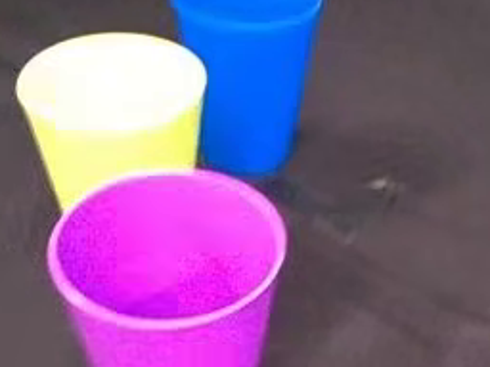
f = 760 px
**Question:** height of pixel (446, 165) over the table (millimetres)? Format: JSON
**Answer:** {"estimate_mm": 0}

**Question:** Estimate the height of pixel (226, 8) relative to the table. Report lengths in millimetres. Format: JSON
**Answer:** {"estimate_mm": 63}

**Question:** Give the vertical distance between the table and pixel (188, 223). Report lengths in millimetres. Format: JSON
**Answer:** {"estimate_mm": 64}

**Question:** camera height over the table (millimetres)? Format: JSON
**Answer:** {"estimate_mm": 225}

